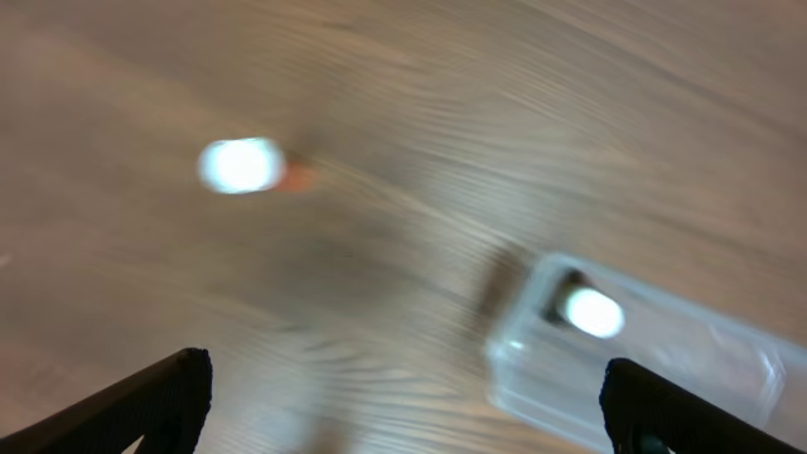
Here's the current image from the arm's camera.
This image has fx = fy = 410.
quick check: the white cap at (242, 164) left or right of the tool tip left
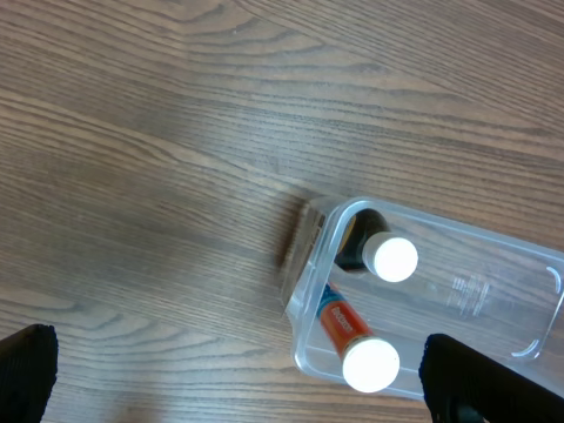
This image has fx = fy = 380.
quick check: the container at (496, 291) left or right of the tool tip right
